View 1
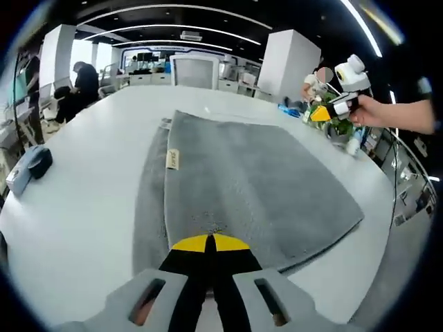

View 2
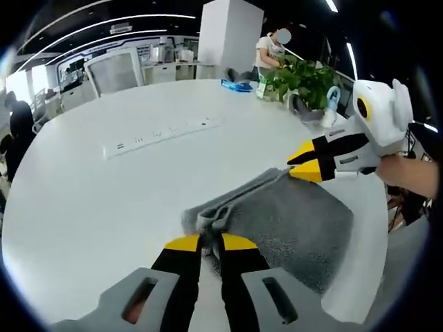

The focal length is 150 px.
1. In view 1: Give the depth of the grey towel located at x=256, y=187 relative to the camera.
Roughly 18.1 centimeters.
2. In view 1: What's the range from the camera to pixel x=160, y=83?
Roughly 213.7 centimeters.
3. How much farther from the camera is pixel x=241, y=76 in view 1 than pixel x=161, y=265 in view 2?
302.1 centimeters.
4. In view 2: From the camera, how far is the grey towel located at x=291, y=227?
Roughly 13.0 centimeters.
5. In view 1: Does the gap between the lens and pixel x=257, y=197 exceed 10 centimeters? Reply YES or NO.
YES.
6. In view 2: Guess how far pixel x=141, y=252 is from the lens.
Roughly 12.8 centimeters.
